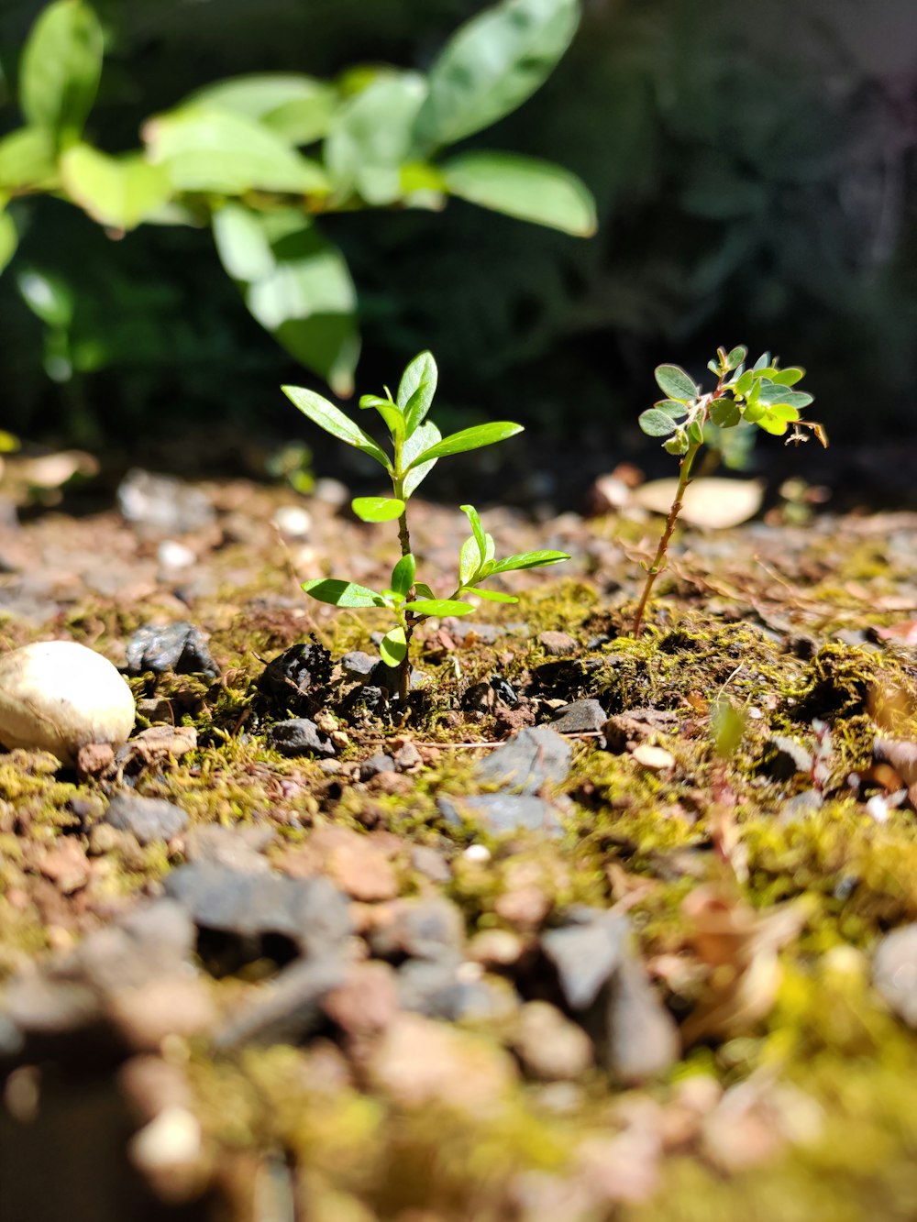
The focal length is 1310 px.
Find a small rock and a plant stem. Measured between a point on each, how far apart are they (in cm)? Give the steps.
Small rock: pixel (262, 906), depth ≈ 16.4 cm
Plant stem: pixel (667, 536), depth ≈ 21.1 cm
Offset across the image ≈ 7.6 cm
Depth offset = 21.1 - 16.4 = 4.7 cm
Distance = √(offset across the image² + depth offset²) = √(7.6² + 4.7²) = 8.9 cm
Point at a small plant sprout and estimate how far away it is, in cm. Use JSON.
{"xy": [391, 509], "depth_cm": 18.5}
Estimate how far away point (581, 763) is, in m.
0.195
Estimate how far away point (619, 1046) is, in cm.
15.0
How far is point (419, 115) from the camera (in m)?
0.304
